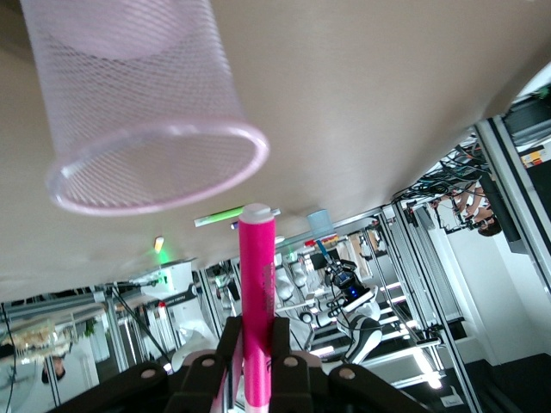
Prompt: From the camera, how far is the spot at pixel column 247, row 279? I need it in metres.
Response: 0.142 m

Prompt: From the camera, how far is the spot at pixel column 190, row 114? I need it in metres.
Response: 0.116 m

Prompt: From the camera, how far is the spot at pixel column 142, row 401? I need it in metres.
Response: 0.103 m

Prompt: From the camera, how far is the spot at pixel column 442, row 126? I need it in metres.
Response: 0.636 m

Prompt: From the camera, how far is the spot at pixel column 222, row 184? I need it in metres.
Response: 0.188 m

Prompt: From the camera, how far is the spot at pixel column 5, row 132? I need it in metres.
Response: 0.227 m

